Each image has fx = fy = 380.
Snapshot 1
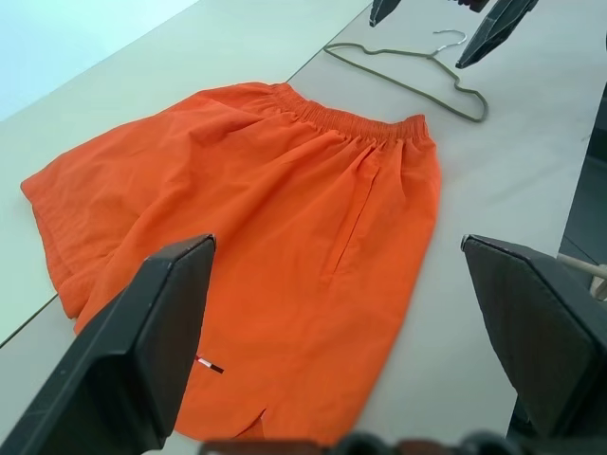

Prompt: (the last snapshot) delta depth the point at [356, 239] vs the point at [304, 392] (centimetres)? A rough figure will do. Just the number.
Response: 8

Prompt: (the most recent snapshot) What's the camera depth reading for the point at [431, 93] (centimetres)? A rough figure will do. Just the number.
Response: 49

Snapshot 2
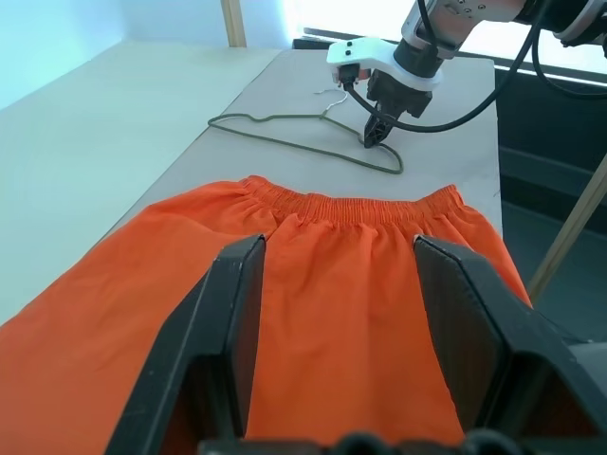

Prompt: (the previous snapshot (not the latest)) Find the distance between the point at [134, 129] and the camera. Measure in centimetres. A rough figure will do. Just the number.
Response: 47

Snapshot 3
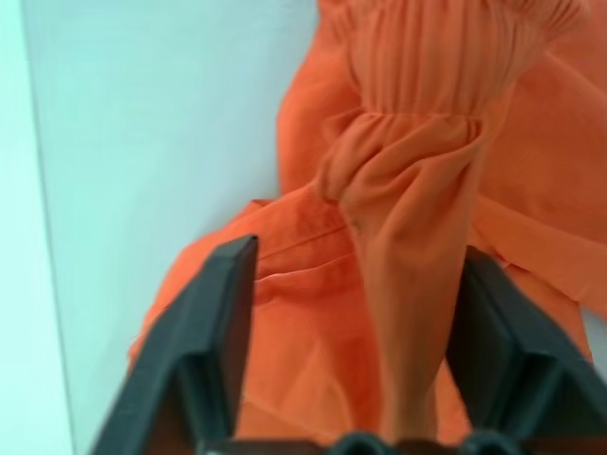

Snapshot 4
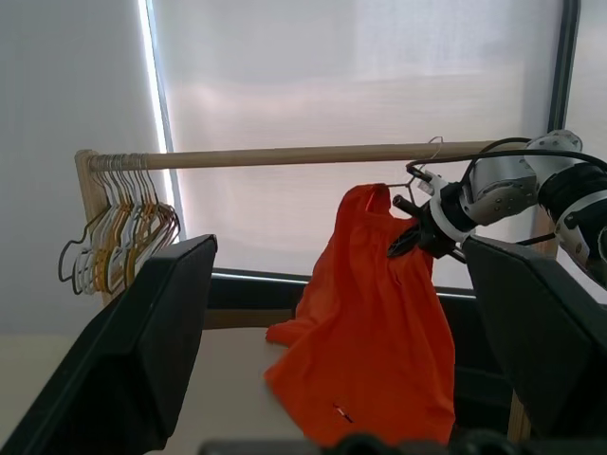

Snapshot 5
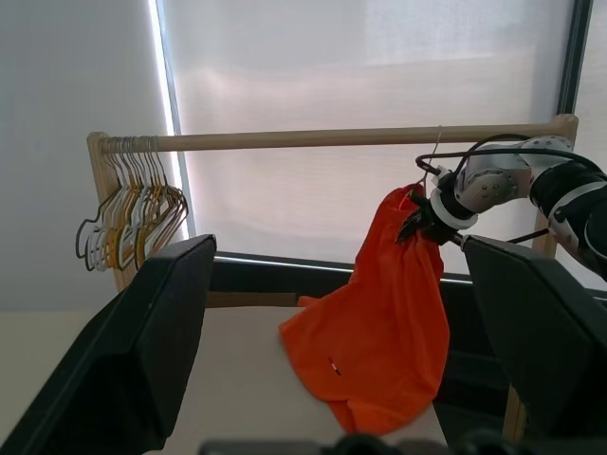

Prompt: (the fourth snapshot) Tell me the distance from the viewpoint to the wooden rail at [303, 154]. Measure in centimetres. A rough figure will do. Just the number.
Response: 71

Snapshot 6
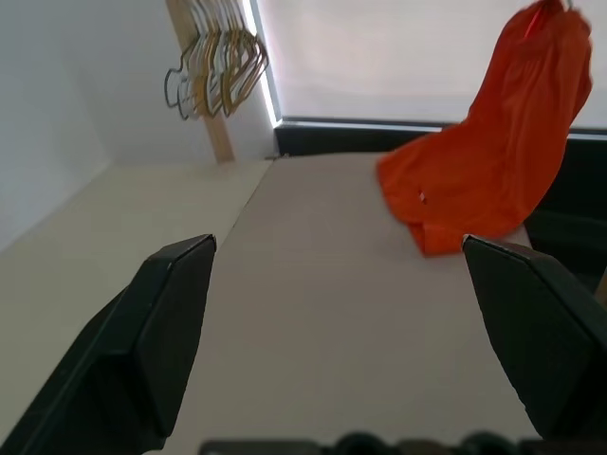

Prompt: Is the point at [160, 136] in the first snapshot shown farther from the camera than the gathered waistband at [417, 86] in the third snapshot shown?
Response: yes

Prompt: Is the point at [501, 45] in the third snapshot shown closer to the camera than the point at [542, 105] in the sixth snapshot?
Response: yes

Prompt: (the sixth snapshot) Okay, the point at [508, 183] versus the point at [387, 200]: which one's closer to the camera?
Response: point at [508, 183]

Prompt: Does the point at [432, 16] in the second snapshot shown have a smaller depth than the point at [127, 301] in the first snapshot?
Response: no

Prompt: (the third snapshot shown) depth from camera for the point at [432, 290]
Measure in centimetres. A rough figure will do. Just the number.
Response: 7

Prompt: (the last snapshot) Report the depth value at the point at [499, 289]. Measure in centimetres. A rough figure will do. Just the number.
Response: 9

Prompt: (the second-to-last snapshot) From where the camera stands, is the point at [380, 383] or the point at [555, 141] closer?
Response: point at [555, 141]

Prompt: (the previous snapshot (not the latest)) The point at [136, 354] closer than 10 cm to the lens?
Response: yes

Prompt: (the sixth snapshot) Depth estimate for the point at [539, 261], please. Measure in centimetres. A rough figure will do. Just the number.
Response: 8

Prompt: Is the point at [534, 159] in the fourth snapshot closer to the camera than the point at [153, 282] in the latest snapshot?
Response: no

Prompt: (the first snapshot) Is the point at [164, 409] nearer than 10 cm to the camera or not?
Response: yes

